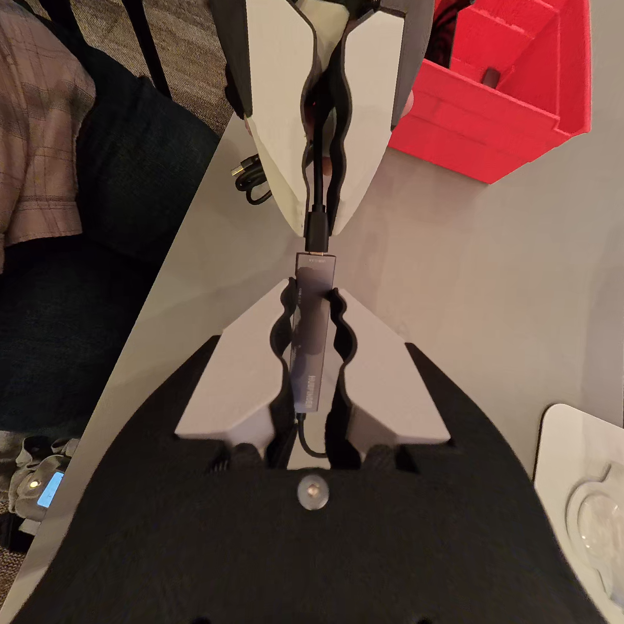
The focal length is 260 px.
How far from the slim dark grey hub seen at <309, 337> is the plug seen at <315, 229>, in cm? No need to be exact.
My estimate is 6cm.
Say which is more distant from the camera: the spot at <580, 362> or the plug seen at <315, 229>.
Looks like the spot at <580, 362>.
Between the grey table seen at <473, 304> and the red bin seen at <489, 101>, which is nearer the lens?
Should be the red bin.
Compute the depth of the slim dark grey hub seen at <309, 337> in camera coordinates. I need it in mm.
Maybe 155mm.
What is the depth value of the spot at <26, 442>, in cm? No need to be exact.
Depth: 49cm.
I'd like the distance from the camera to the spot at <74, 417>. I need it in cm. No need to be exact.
28cm, roughly.
